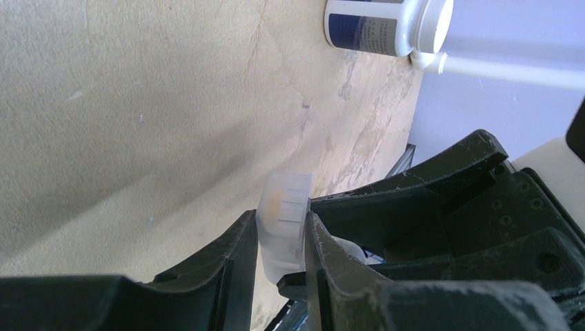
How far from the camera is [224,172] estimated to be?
201 mm

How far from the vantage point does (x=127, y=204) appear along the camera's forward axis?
149 millimetres

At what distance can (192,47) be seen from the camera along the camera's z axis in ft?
0.495

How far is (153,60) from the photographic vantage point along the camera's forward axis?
0.447 feet

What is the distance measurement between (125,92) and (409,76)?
48.6cm

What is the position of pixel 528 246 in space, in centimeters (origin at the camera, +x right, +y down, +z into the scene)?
(9.2, 3.2, 11.7)

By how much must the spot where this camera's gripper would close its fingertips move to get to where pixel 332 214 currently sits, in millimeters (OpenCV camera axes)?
(28, 3, 23)

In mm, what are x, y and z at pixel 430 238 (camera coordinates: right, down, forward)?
(80, 43, 175)

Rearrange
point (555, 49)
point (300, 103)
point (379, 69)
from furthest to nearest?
point (555, 49), point (379, 69), point (300, 103)

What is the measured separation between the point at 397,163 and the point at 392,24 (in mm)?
505

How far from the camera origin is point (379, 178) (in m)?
0.574

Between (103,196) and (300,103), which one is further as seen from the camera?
(300,103)

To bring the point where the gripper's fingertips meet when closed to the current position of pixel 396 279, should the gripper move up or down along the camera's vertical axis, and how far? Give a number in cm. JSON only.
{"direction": "down", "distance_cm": 2.5}

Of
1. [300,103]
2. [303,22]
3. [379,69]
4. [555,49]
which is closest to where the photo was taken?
[303,22]

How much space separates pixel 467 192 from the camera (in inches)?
6.52

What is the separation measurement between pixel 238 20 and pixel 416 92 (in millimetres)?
508

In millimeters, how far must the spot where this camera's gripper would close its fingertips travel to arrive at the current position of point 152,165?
72

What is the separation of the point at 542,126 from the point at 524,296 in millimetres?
711

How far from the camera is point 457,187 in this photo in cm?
16.3

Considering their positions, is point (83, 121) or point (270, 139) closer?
point (83, 121)

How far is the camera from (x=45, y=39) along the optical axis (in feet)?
0.336

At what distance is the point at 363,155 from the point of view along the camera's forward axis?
1.452 feet

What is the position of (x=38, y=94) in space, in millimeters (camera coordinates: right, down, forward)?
(-93, -26, 106)

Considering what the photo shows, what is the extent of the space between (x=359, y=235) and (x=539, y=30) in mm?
581

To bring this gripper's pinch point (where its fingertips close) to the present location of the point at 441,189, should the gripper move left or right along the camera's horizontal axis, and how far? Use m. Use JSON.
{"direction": "right", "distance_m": 0.087}

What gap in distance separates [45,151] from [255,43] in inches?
4.90

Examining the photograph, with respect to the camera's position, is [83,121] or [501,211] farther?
[501,211]
